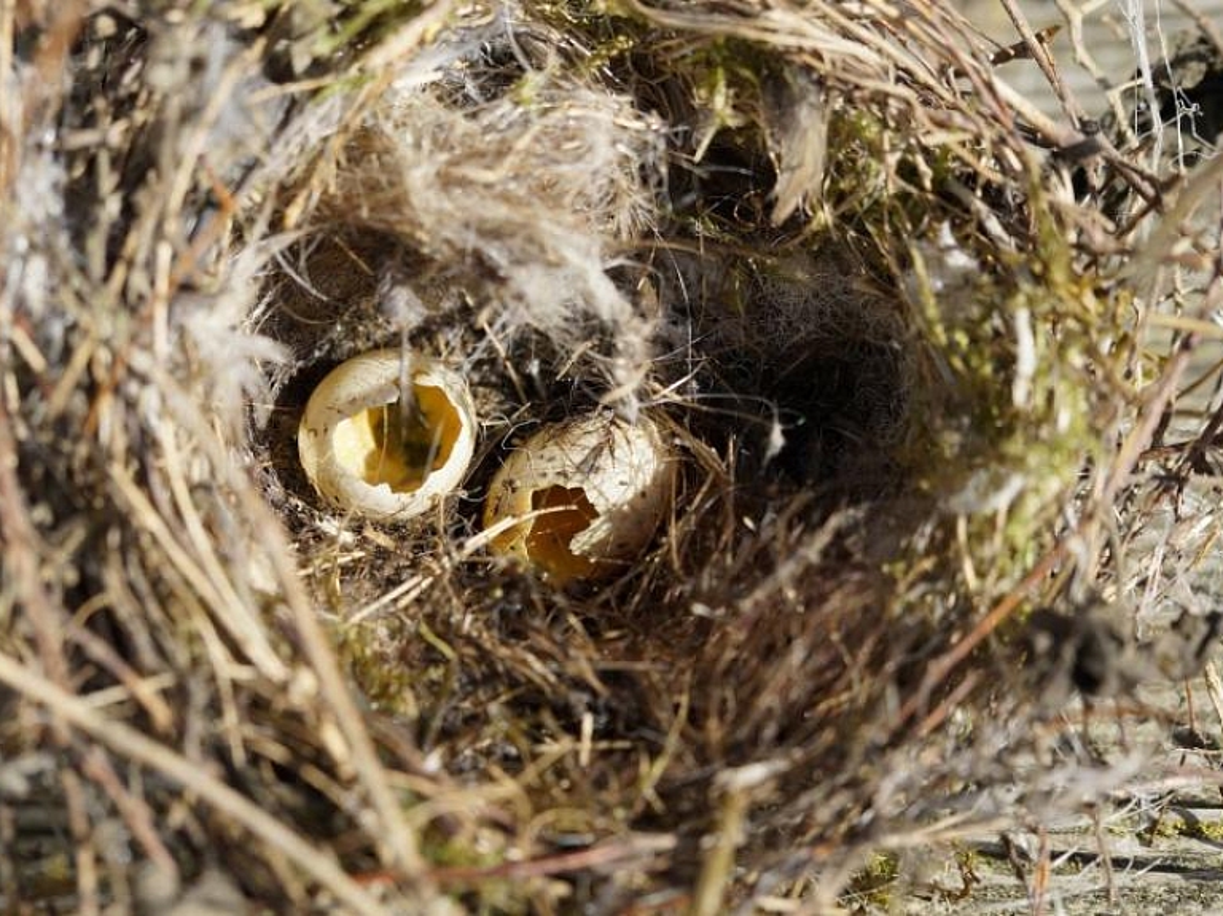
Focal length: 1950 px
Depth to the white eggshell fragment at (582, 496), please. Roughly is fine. about 15 cm
